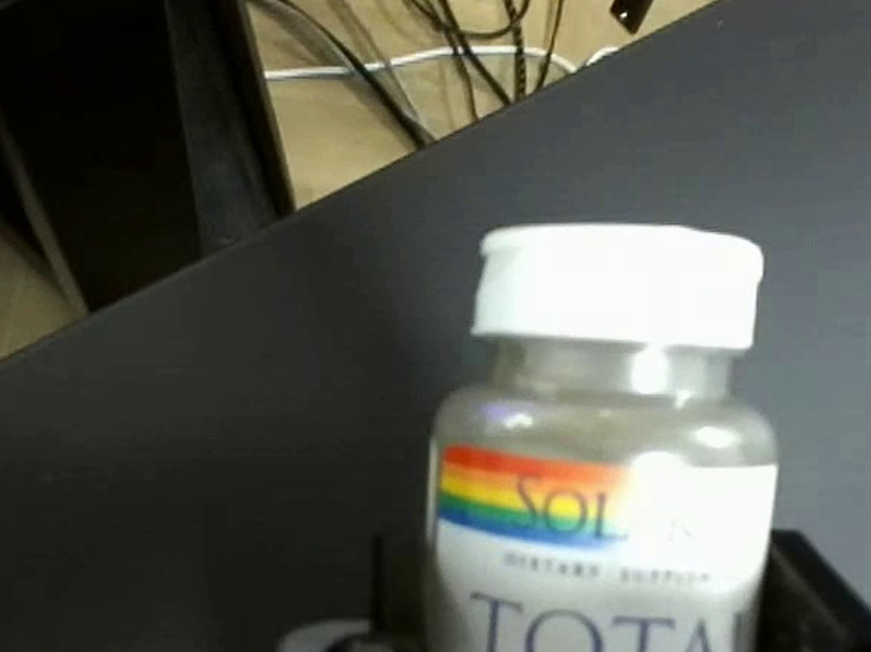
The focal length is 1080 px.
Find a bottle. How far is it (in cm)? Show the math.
Pixel: (614, 592)
Edges: (427, 519), (770, 535)
Apparent size = √((770 − 427)² + (535 − 519)²) = 343 px
Actual size ≈ 4.7 cm
Distance from the camera = focal length × actual size ÷ apparent size = 1080 × 4.7 ÷ 343 = 14.8 cm
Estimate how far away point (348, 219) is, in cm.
27.6
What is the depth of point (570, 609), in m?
0.140
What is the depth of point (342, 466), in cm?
26.4
